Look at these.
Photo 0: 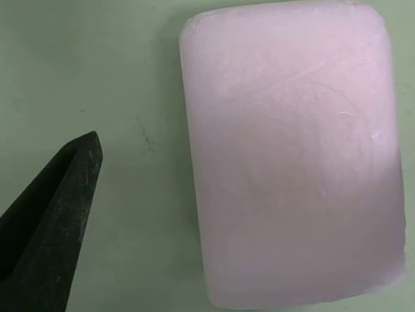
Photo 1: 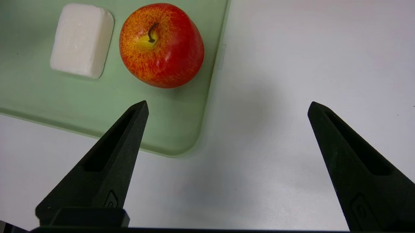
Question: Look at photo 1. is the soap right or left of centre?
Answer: left

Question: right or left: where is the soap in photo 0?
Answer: right

